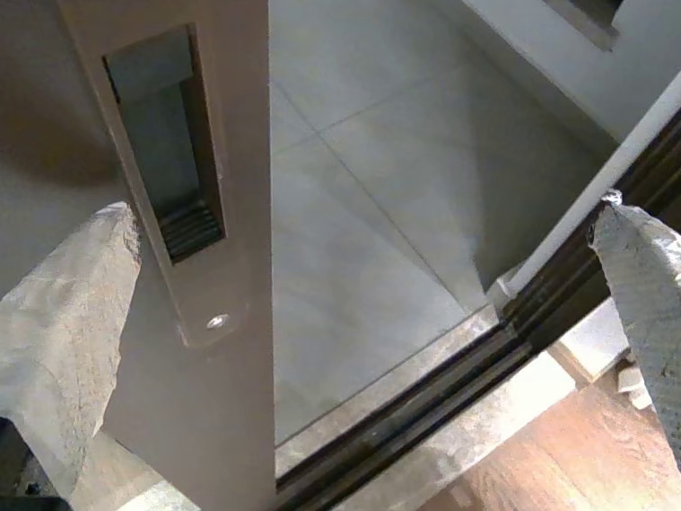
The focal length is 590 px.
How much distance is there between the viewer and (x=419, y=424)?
1104 mm

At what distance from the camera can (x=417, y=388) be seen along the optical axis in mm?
1147

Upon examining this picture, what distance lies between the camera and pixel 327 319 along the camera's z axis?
48.04 inches

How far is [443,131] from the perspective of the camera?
1477 mm

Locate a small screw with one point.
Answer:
(215, 321)

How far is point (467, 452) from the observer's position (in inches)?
43.21

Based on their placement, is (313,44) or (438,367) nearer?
(438,367)

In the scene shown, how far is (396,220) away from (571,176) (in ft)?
1.550

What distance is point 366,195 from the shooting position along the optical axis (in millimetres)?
1368

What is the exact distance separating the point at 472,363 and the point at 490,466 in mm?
195

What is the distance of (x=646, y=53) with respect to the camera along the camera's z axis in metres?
1.293

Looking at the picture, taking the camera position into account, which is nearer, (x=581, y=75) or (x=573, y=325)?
(x=573, y=325)

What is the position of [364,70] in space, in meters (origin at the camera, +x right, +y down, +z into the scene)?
(0.063, -0.491, 1.544)

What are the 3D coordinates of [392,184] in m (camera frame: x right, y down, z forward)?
(0.122, -0.168, 1.389)

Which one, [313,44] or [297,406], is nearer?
[297,406]

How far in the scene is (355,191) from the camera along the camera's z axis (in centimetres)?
136.8

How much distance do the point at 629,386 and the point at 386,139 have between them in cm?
76.6

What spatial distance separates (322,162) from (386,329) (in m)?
0.439
